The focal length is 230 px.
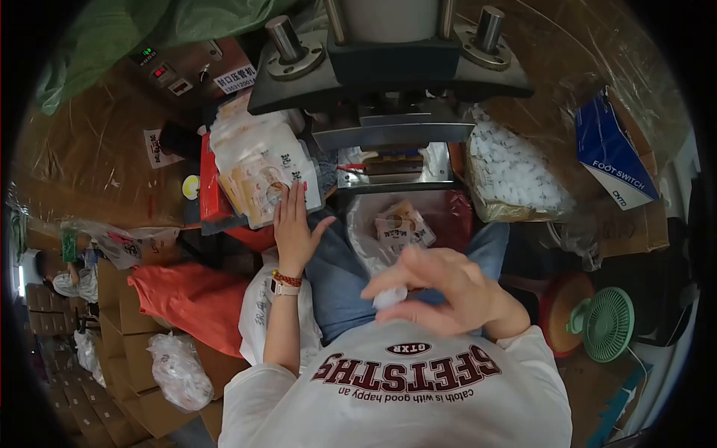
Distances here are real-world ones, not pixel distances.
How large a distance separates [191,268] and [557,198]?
878mm

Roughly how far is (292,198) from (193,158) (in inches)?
15.14

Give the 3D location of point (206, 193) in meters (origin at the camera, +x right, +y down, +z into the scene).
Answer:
(-0.329, -0.083, 0.423)

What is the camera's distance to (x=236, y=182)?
1.372 ft

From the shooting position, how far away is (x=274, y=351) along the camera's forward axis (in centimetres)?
36.3

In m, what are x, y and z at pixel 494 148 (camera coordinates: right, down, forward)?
(0.257, -0.154, 0.351)

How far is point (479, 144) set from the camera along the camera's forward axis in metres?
0.36

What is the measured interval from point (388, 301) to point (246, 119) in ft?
1.48

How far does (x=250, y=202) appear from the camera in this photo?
437 millimetres

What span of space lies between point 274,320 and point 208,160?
38.0 centimetres

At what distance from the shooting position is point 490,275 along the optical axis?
0.51 metres

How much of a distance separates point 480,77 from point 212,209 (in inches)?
19.65

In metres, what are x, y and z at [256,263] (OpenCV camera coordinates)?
(-0.554, 0.178, 1.182)

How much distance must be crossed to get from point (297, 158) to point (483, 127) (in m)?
0.37

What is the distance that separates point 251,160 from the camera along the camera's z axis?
0.41 m

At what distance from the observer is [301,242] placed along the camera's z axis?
412 millimetres

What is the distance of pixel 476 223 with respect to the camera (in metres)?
0.59

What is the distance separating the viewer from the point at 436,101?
0.24 meters
